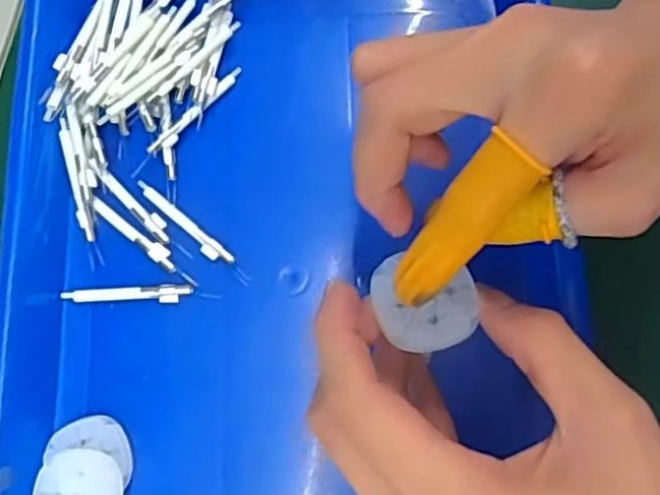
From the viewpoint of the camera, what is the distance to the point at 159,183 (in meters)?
0.314

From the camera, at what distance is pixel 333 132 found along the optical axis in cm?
32.4

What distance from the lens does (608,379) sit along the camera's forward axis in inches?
8.29

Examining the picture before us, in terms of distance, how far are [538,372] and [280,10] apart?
0.217 meters

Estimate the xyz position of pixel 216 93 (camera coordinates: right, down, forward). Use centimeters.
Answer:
(-5.5, -7.5, 31.9)

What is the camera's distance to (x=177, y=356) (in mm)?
302

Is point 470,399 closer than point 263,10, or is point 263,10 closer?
point 470,399

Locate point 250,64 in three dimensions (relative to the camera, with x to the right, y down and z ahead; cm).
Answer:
(-3.9, -9.1, 32.4)

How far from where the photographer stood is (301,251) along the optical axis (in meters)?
0.310

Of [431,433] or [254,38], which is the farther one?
[254,38]

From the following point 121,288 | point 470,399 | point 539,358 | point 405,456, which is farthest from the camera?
point 121,288

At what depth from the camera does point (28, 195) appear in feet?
1.050

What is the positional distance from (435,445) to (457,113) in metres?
0.096

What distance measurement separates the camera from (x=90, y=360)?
0.303 metres

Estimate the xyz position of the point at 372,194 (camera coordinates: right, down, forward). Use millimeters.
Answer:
(14, -17, 214)

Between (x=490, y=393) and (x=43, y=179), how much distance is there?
0.226 metres

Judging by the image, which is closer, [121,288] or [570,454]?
[570,454]

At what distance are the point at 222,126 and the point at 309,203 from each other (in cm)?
5.6

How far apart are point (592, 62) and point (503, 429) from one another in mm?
141

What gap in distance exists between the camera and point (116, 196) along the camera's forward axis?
1.020ft

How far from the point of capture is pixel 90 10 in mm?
330

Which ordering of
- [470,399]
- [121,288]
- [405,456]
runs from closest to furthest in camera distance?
[405,456] → [470,399] → [121,288]

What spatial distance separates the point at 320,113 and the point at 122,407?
16.3 centimetres
